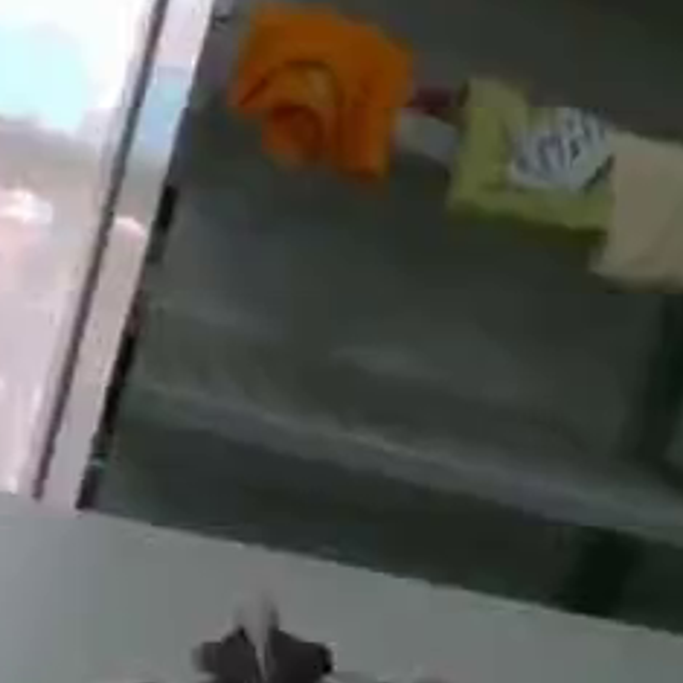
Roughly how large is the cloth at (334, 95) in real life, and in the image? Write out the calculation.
Actual span ≈ 17.7 cm
Edge pixels: (238, 68), (397, 113)
Span in the image = √((397 − 238)² + (113 − 68)²) = 165 px
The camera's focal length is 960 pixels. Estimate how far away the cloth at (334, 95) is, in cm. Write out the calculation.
Depth = focal length × actual span / span in the image = 960 × 17.7 / 165 = 103.0 cm
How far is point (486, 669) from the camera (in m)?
0.482
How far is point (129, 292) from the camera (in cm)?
96.1
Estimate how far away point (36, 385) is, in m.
1.638
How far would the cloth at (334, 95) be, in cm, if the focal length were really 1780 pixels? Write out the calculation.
Depth = focal length × actual span / span in the image = 1780 × 17.7 / 165 = 190.9 cm
